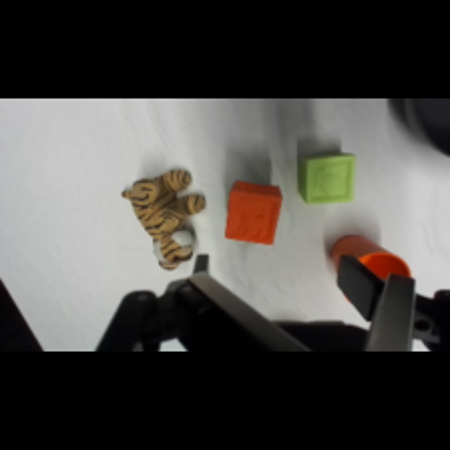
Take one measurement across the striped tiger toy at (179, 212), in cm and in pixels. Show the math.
Real span ≈ 8.5 cm
Opposite edges: (148, 229), (203, 200)
Span in the image = √((203 − 148)² + (229 − 200)²) = 62 px
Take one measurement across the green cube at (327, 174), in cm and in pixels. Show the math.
Real span ≈ 5.2 cm
Opposite edges: (327, 157), (327, 201)
Span in the image = 201 − 157 = 44 px
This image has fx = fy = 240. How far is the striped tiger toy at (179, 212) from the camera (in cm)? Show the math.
Depth = focal length × real span ÷ span in the image = 240 × 8.5 ÷ 62 = 32.9 cm
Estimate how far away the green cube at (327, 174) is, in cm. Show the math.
Depth = focal length × real span ÷ span in the image = 240 × 5.2 ÷ 44 = 28.4 cm
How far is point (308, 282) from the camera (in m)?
0.385
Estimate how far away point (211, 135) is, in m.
0.330
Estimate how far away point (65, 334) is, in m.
0.477
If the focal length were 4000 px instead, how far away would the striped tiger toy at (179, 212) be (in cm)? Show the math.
Depth = focal length × real span ÷ span in the image = 4000 × 8.5 ÷ 62 = 548.4 cm
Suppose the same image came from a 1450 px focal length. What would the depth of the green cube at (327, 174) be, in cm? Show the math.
Depth = focal length × real span ÷ span in the image = 1450 × 5.2 ÷ 44 = 171.4 cm
